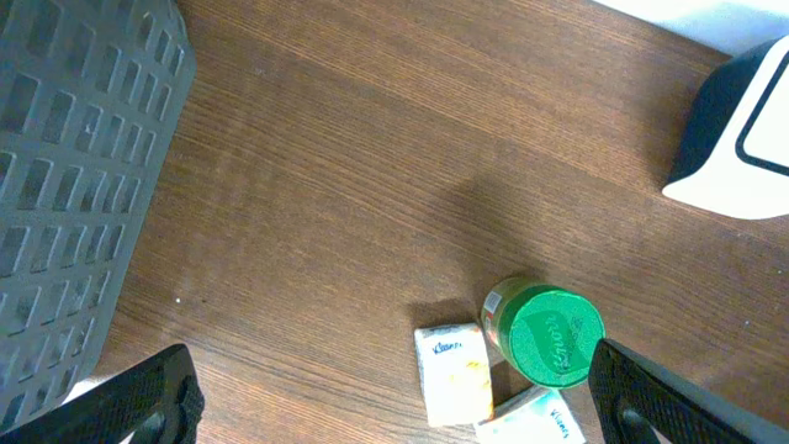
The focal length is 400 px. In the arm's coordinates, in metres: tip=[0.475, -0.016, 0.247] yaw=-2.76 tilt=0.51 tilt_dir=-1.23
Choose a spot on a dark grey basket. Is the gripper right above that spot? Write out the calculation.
Dark grey basket: at (96, 56)
Where the gripper would land: (386, 278)
Error right in the picture ~ -0.161 m
Error up in the picture ~ 0.130 m
Picture right, in the arm's axes = (cos(yaw), sin(yaw)) = (cos(-2.76), sin(-2.76)) = (-0.928, -0.372)
Picture up, in the arm's axes = (-sin(yaw), cos(yaw)) = (0.372, -0.928)
Move = error right * picture right + error up * picture up = -0.161 * (-0.928, -0.372) + 0.130 * (0.372, -0.928) = (0.198, -0.061) m
New position = tip + move = (0.475, -0.016) + (0.198, -0.061) = (0.673, -0.077) m
Length of the move = sqrt(0.198**2 + (-0.061)**2) = 0.207 m
Lined up (within 0.02 m)? 0.207 >= 0.02, so no
